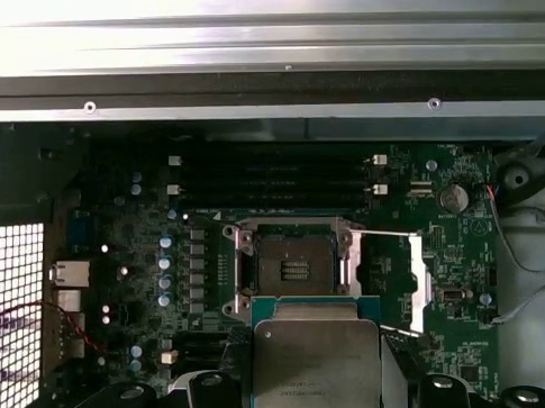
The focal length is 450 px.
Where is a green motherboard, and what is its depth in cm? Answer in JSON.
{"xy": [154, 218], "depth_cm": 32.6}
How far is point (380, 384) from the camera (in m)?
0.15
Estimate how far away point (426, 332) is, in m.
0.31
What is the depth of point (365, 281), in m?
0.32
